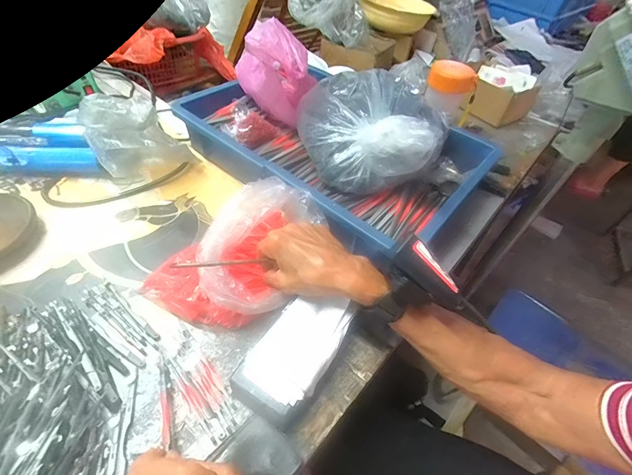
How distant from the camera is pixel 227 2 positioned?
4.154ft

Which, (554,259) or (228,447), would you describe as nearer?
(228,447)

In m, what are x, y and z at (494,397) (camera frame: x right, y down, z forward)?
(0.159, 0.143, 0.302)

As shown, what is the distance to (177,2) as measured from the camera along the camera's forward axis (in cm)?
80.6

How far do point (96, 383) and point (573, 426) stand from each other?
0.40 metres

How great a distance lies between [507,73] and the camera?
0.74 meters

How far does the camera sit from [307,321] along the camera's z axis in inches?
13.02

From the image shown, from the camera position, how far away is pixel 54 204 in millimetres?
459

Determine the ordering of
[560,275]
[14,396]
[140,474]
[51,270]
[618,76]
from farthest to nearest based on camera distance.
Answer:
1. [560,275]
2. [618,76]
3. [51,270]
4. [14,396]
5. [140,474]

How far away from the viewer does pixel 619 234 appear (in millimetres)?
1414

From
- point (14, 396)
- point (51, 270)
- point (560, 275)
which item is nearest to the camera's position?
point (14, 396)

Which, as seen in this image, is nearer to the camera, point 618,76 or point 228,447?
point 228,447

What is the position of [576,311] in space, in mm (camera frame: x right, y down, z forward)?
(910, 259, 1184)

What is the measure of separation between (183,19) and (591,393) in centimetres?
101.1

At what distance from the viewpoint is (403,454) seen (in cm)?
42.7

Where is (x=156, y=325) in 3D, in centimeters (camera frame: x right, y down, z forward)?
(-16.9, 9.4, 36.0)

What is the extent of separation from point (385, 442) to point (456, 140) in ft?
1.43

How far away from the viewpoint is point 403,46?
0.85 meters

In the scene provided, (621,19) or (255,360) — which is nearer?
(255,360)

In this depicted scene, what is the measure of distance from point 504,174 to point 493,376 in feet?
1.35

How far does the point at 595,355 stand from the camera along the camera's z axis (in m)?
0.97

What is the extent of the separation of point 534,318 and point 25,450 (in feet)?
3.78

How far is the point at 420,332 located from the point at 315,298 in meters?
0.10
